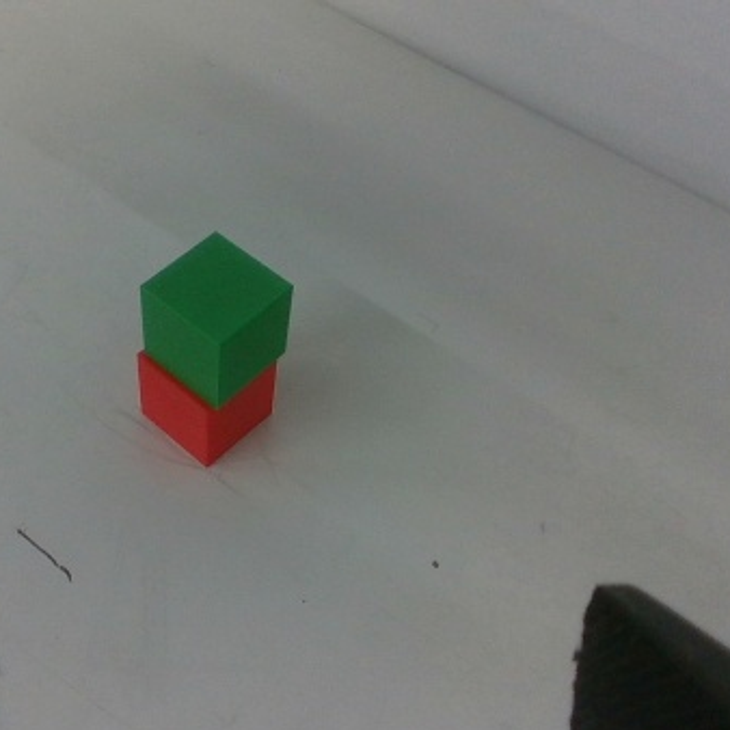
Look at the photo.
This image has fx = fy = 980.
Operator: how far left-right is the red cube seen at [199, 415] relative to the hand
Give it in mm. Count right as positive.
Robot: -26
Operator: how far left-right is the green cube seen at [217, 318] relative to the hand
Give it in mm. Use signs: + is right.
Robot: -16
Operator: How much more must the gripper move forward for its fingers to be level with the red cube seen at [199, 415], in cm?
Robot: 34.0
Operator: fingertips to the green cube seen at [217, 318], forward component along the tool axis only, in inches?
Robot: 12.3
